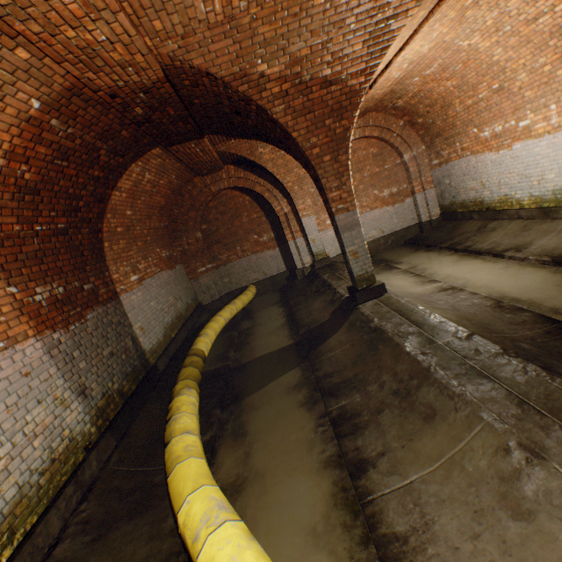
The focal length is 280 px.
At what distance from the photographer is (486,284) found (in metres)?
5.65

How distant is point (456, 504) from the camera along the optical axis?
84.9 inches

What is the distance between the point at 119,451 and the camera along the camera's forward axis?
153 inches

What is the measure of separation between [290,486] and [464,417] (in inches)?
74.7

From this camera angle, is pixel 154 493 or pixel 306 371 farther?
pixel 306 371

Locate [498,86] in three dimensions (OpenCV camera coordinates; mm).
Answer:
(4922, -4405, 6363)

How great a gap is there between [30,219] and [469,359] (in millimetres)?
5704

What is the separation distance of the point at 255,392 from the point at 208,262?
21.9 feet

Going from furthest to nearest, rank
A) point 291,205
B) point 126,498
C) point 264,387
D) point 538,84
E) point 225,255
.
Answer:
point 225,255 > point 291,205 > point 538,84 > point 264,387 > point 126,498

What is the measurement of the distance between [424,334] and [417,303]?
1118 mm

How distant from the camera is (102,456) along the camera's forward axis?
3.75 meters

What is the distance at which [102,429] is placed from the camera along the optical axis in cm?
404

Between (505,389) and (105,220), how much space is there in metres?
6.63

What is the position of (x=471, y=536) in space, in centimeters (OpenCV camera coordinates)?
(132, 178, 195)

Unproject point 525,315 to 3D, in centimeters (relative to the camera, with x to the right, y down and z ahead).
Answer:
(355, 50, 408)

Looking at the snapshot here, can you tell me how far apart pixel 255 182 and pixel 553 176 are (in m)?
7.86

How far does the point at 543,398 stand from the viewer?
241 centimetres

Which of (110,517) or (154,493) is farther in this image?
(154,493)

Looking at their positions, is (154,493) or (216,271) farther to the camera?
(216,271)

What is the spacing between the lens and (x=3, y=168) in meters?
3.13

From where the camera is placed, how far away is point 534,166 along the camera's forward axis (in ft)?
21.4

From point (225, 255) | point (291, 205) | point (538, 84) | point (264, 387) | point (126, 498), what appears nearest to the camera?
point (126, 498)

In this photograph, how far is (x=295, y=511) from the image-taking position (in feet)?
8.99
